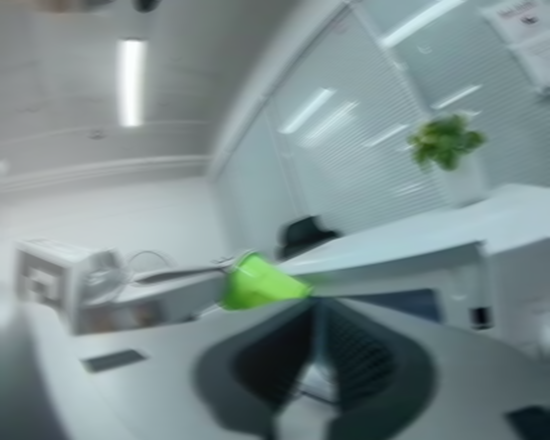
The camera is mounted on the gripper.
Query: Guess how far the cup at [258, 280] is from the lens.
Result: 0.200 m
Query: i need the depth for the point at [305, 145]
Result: 1.384 m
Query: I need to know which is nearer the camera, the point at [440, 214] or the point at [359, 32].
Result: the point at [440, 214]
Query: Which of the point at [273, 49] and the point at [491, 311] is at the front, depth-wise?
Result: the point at [491, 311]
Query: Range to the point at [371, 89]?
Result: 0.861 m
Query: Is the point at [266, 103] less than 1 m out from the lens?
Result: no
